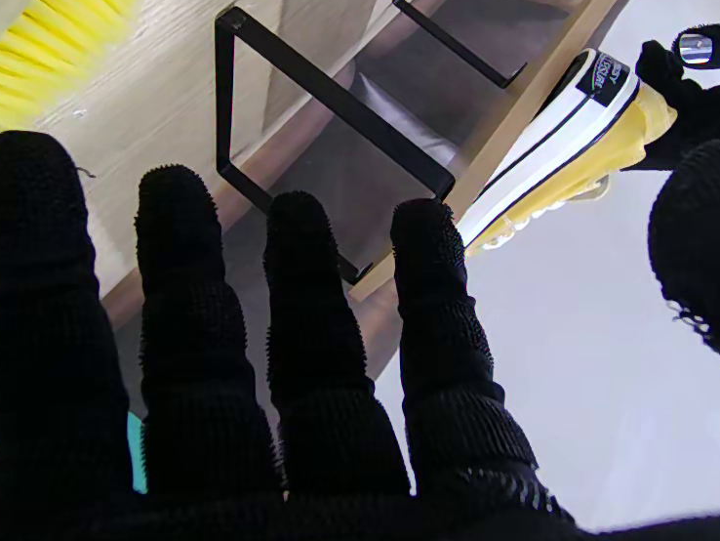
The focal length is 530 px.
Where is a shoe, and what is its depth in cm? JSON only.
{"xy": [607, 115], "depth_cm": 29.1}
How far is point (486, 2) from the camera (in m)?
0.635
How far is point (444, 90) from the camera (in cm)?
57.8
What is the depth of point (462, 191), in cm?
27.7
